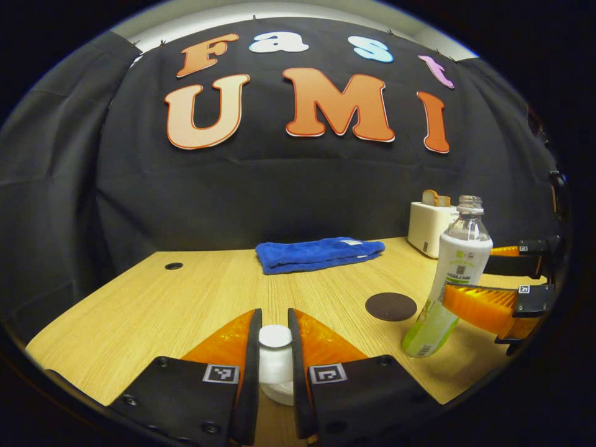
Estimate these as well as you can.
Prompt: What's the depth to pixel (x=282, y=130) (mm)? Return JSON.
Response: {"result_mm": 574}

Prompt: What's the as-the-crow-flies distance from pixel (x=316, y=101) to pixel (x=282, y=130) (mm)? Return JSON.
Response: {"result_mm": 173}

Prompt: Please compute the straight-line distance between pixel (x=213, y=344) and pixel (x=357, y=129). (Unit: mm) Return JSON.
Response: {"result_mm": 698}

